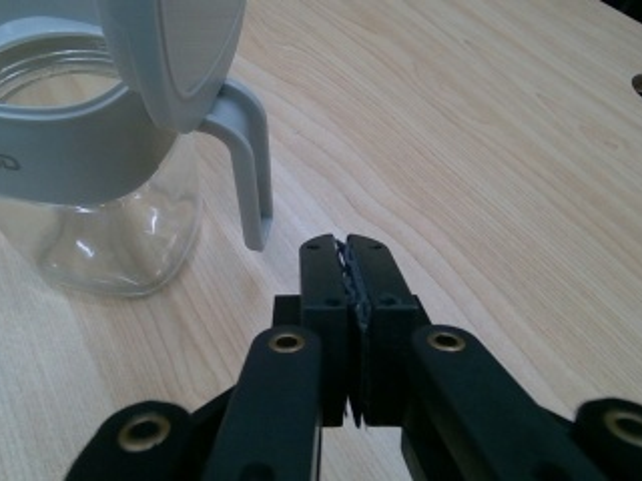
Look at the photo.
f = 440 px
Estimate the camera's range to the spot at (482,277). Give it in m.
0.226 metres

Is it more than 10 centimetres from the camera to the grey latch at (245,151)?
yes

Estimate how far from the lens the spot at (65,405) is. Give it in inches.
6.5 inches

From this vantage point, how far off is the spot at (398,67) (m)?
0.325 metres

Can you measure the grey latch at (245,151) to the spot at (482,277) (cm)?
14.3 centimetres

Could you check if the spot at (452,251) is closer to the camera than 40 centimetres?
yes

